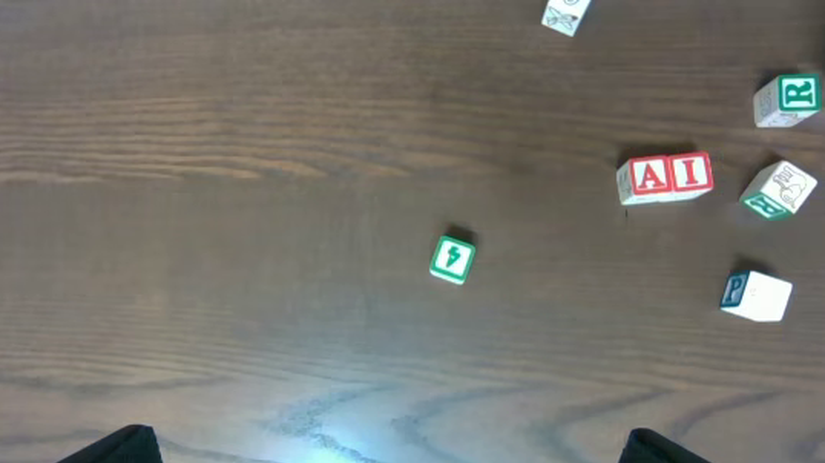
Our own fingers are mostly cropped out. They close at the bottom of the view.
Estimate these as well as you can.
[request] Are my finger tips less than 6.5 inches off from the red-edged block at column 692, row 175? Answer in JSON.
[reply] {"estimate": false}
